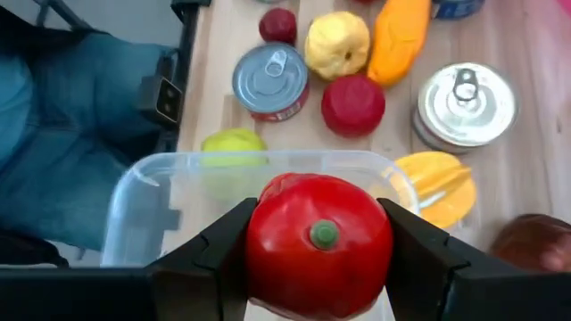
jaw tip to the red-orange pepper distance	1.5 inches
